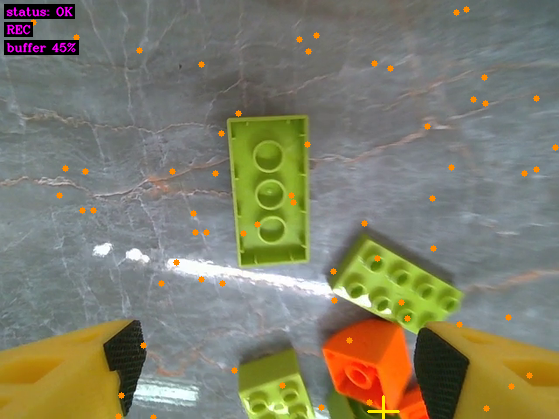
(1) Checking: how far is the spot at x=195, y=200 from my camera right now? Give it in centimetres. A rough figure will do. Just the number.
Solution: 15
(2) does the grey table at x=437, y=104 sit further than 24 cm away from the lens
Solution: No.
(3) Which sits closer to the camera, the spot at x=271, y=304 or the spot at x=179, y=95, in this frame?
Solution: spot at x=179, y=95
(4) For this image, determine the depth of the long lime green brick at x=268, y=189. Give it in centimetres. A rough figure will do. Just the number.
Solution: 15
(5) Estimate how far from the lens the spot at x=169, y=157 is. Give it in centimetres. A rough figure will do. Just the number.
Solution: 15
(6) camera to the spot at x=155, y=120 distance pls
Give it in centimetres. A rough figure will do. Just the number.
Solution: 14
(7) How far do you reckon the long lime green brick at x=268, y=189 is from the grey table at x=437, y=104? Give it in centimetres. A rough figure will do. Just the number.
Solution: 8
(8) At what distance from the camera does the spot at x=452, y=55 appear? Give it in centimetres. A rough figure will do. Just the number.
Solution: 15
